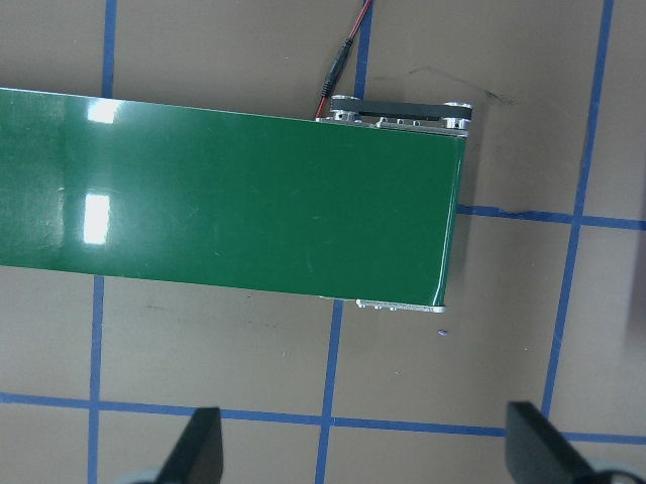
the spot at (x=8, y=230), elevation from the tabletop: 0.07 meters
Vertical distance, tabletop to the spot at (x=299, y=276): 0.07 meters
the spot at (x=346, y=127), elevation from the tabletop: 0.07 meters
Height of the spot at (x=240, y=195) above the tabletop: 0.07 meters
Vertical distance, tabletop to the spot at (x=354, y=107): 0.05 meters
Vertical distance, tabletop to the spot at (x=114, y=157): 0.07 meters
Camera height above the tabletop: 0.47 meters
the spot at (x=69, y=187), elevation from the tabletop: 0.07 meters
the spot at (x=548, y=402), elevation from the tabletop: 0.00 meters
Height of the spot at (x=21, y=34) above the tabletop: 0.00 meters
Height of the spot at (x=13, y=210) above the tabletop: 0.07 meters
